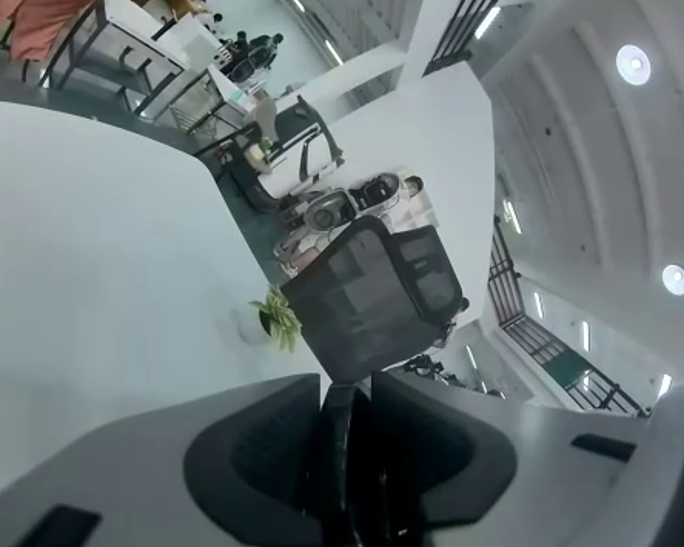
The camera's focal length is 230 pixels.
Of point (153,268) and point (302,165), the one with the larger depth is point (302,165).
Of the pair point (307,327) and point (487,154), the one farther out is point (487,154).
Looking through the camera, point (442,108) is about 9.3 feet away.
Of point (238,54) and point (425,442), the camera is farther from point (238,54).
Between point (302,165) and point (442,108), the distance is 8.2 feet.
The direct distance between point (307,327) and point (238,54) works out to 18.2 feet.
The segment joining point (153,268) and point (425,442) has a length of 1.0 feet.
